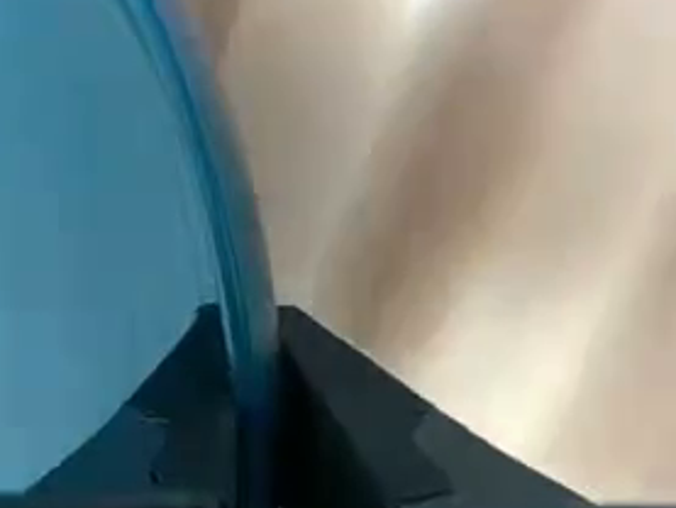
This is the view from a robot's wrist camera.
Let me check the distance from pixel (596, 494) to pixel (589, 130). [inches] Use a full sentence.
The segment joining pixel (596, 494) and pixel (589, 130) has a length of 2.5 inches.
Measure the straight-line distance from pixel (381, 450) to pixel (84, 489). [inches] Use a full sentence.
Between pixel (381, 450) and pixel (84, 489), the distance is 1.0 inches.
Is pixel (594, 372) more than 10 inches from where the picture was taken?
no
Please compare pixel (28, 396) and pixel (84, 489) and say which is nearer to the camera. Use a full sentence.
Between pixel (28, 396) and pixel (84, 489), the one closer to the camera is pixel (84, 489).
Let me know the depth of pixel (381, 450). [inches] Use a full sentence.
The range from the camera to pixel (381, 450) is 2.7 inches.
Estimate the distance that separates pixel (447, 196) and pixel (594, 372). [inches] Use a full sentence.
Between pixel (447, 196) and pixel (594, 372), the distance is 1.5 inches.
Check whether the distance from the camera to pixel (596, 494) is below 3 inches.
no
